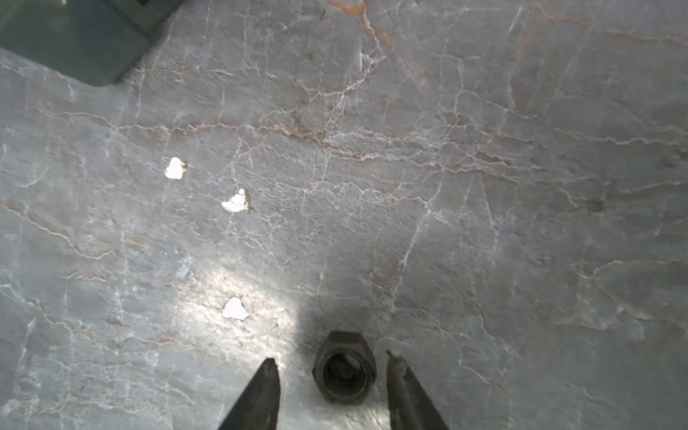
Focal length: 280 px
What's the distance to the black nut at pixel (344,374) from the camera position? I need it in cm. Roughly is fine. 11 centimeters
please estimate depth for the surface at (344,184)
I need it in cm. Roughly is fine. 11 centimeters
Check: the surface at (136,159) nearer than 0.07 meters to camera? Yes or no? No
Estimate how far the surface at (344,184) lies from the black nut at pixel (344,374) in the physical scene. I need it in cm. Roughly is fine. 7 centimeters
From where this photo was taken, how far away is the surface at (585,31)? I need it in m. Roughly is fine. 0.11 meters
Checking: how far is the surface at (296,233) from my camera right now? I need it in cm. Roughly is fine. 11 centimeters
